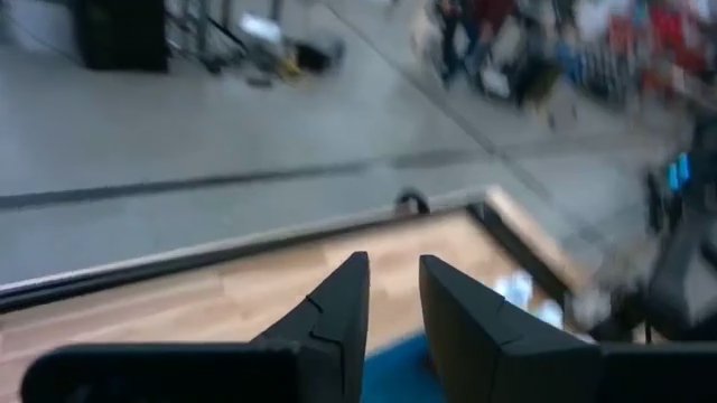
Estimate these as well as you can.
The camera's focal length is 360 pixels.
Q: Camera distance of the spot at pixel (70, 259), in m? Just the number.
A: 1.33
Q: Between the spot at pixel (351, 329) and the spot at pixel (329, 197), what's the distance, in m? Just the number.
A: 2.04
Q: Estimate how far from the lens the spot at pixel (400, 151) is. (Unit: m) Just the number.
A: 2.74
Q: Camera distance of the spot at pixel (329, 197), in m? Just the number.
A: 2.09
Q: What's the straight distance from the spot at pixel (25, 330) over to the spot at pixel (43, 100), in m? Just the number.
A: 2.13
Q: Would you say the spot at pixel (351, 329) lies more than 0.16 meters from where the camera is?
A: No
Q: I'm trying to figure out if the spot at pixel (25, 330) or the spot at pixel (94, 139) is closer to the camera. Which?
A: spot at pixel (25, 330)
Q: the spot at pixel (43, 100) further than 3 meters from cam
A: No
